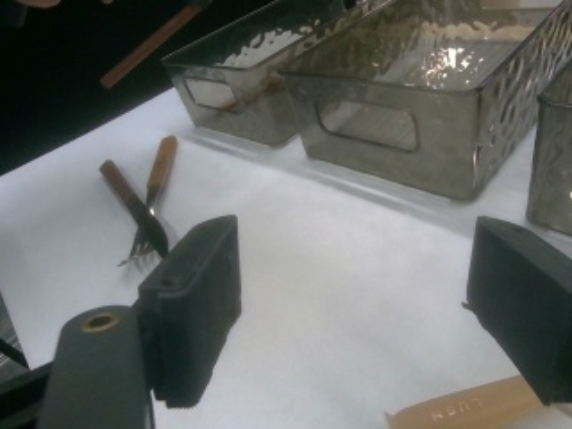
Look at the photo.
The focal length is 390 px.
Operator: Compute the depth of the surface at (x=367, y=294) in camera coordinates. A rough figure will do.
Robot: 21 cm.
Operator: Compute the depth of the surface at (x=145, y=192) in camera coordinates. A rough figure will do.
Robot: 37 cm.
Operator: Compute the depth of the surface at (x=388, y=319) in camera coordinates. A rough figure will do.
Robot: 20 cm.
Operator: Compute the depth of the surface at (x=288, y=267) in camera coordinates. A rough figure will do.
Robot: 24 cm.
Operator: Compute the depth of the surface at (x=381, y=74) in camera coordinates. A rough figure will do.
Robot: 37 cm.
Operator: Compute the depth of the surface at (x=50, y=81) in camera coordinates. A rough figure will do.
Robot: 72 cm.
